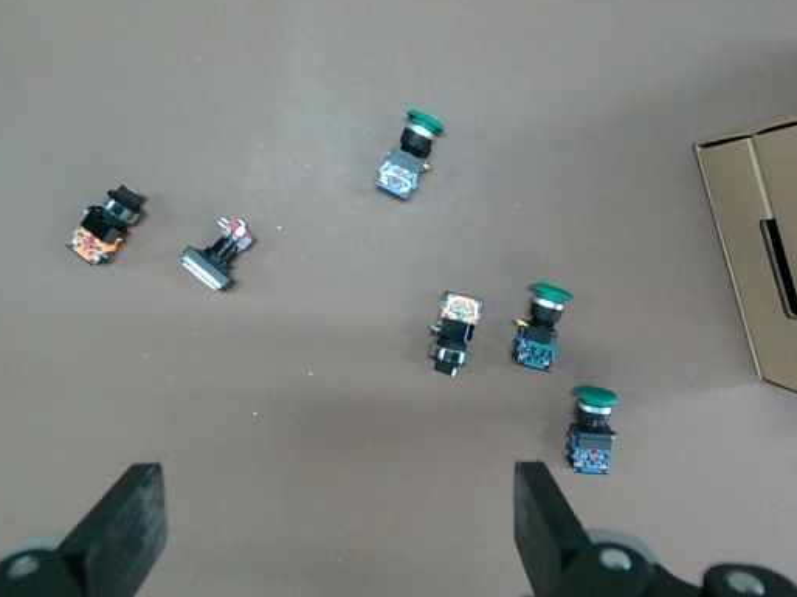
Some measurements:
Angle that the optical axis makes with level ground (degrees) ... 84 deg
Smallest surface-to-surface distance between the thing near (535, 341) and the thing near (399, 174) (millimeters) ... 143 millimeters
